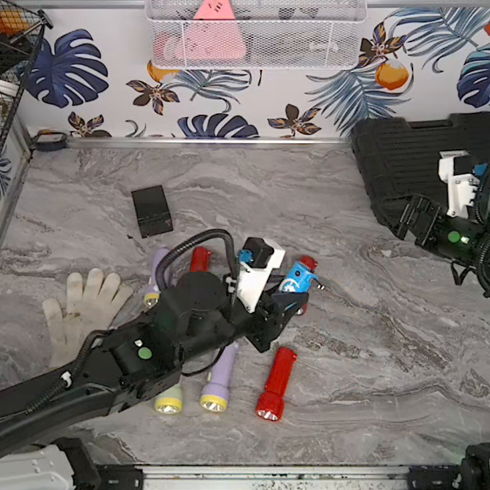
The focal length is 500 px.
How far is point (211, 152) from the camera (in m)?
1.227
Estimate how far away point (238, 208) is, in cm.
112.0
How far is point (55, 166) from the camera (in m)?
1.205
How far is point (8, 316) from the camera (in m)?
0.957
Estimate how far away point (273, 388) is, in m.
0.849
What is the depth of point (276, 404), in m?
0.822
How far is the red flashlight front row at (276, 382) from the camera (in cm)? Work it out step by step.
Physical span ≈ 12.6 cm
Opposite edges: (267, 420), (284, 345)
Apparent span = sqrt((284 - 267)^2 + (420 - 345)^2) = 77 px
Depth = focal length * physical span / apparent span = 500 * 12.6 / 77 = 81.8 cm
